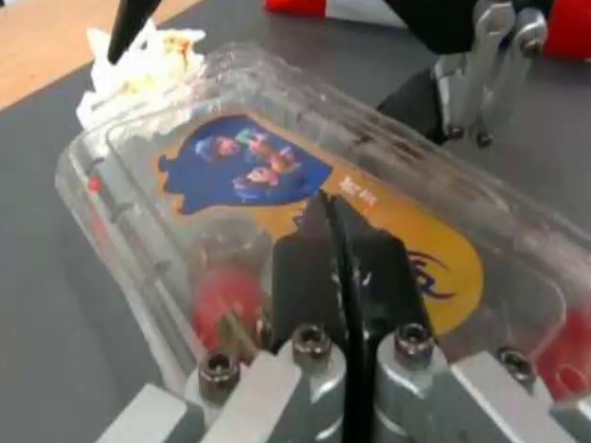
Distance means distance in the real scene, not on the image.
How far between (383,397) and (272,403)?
1.05 inches

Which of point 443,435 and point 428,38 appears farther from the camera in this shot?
point 428,38

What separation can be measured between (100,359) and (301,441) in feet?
0.35

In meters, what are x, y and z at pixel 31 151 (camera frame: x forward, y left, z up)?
(0.276, 0.160, 0.032)

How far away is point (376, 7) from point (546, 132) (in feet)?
0.45

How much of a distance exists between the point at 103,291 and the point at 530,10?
172 millimetres

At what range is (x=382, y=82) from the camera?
0.28 m

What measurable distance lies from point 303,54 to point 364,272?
230mm

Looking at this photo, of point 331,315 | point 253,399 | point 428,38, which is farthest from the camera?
point 428,38

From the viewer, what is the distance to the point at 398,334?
3.76 inches

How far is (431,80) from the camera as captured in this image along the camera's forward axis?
18.6cm

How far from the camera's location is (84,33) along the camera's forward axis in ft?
1.40

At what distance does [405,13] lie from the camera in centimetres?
13.6

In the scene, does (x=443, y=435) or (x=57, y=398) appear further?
(x=57, y=398)

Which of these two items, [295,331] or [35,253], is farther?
[35,253]

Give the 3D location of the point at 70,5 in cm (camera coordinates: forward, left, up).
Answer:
(49.3, 24.3, 17.5)

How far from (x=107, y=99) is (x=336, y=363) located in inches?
8.51

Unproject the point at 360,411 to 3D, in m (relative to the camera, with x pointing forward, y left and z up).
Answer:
(0.103, -0.015, -0.032)

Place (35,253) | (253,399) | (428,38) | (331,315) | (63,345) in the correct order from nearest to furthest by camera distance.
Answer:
(253,399) < (331,315) < (428,38) < (63,345) < (35,253)

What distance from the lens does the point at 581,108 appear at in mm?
235

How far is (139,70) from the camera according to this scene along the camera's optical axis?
0.27 metres

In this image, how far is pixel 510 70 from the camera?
145mm

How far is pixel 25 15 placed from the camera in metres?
0.49
